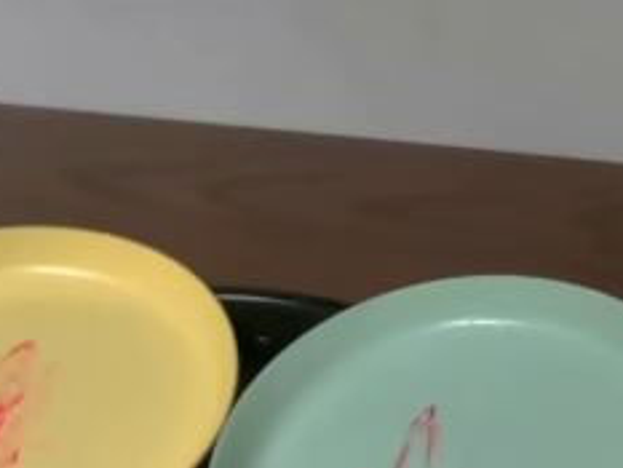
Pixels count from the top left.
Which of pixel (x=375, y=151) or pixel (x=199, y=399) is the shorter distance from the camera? pixel (x=199, y=399)
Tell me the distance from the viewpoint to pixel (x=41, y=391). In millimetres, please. 365
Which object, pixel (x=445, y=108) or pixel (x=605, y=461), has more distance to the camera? pixel (x=445, y=108)
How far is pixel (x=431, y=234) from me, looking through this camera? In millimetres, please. 507
